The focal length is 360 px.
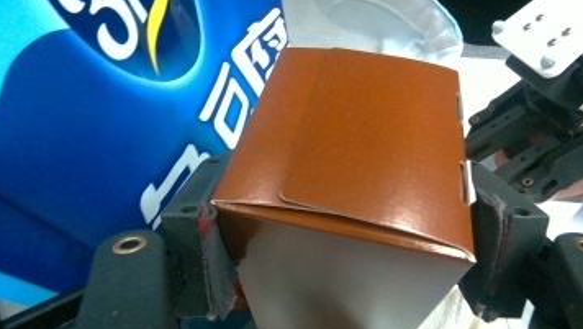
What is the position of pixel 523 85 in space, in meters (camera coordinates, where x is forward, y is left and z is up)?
(0.226, -0.152, 0.051)

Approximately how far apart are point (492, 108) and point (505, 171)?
5.0cm

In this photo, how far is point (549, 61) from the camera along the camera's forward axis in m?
0.165

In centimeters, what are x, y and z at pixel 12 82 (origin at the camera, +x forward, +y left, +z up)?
(7.7, 5.9, 1.7)

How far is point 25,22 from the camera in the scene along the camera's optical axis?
80 millimetres

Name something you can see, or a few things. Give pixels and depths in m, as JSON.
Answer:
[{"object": "small glossy brown cardboard box", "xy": [351, 159], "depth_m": 0.078}]

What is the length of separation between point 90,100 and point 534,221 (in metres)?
0.107

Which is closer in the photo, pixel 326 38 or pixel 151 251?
pixel 151 251

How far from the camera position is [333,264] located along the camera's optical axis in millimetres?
77

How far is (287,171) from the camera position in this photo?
7.7 cm

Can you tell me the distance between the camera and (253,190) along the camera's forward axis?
0.075 m

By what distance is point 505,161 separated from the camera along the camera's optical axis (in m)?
0.246

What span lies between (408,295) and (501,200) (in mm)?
30

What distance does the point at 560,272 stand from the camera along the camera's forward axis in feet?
0.201

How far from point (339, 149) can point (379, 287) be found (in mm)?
32

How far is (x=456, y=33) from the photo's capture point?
19.9 centimetres

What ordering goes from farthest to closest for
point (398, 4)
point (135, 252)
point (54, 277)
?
point (398, 4), point (54, 277), point (135, 252)

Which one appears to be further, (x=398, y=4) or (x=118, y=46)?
(x=398, y=4)
